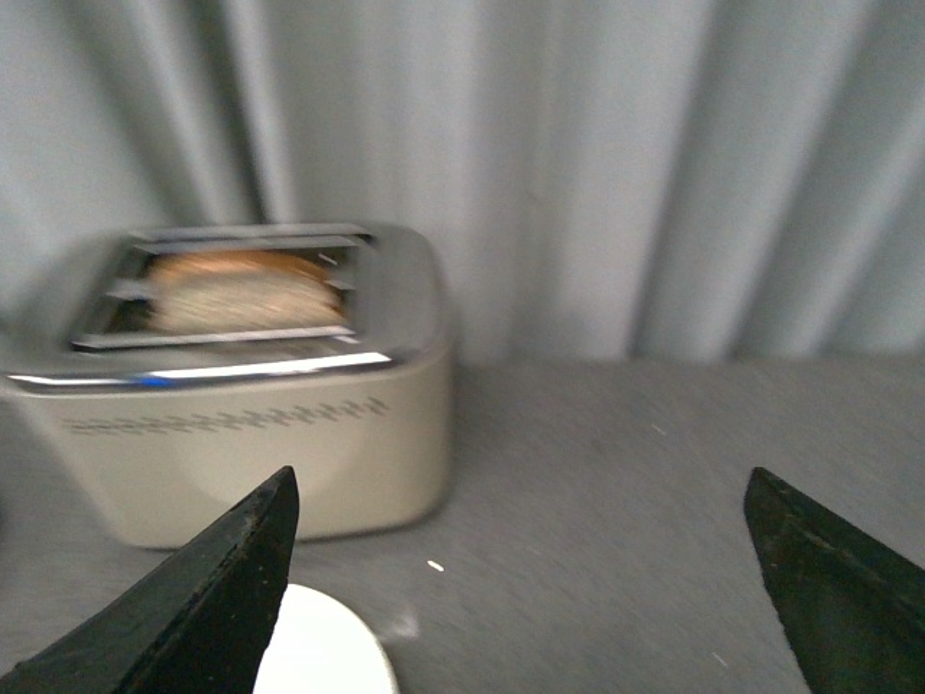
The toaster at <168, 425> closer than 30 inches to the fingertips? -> yes
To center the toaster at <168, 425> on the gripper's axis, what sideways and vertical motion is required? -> left: 6.7 inches and down: 4.7 inches
